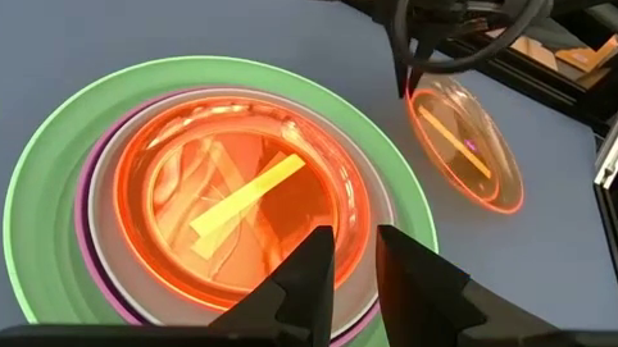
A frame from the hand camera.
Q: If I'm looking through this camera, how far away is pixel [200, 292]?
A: It's about 22.1 cm away.
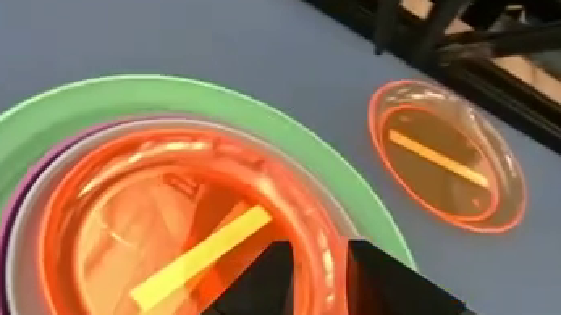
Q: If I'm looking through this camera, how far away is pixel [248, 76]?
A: It's about 41.3 cm away.
